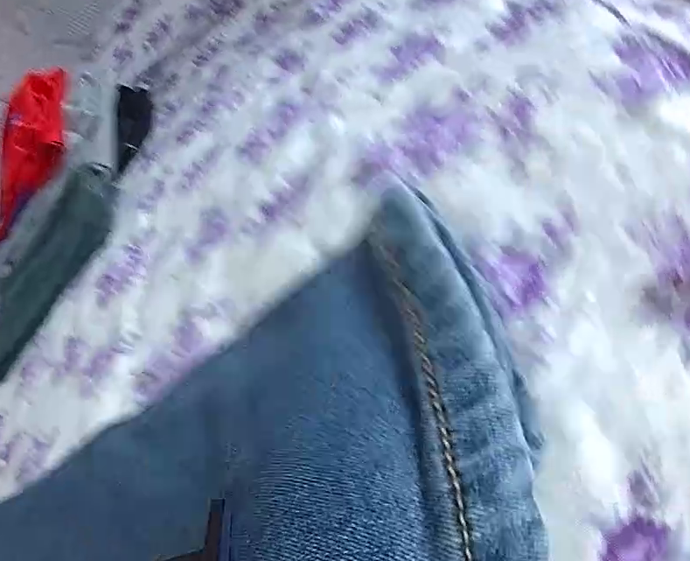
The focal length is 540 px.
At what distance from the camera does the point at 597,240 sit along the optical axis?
0.464ft

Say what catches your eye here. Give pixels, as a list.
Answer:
- pants [333,450]

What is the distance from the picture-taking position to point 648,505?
95mm

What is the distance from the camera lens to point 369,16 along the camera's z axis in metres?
0.361

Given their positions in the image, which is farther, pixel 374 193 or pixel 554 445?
pixel 374 193

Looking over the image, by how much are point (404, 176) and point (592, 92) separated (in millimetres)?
85

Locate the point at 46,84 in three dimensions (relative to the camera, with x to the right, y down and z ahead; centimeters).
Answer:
(-34.7, -25.8, 55.8)

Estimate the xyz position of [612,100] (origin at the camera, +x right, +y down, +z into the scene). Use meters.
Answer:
(0.095, -0.066, 0.165)

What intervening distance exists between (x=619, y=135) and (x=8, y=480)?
440mm

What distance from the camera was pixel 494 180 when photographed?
0.185 m

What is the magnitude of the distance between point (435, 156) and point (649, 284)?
0.112 m

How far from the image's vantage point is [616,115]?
160 mm

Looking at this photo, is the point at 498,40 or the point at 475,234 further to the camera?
the point at 498,40

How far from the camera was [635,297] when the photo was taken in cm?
12.4

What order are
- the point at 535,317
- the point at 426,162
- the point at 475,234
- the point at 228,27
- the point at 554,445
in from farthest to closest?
the point at 228,27
the point at 426,162
the point at 475,234
the point at 535,317
the point at 554,445

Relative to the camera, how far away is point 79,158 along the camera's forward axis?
21.02 inches

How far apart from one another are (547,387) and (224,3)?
67.8 cm

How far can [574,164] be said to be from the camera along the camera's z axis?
162 millimetres
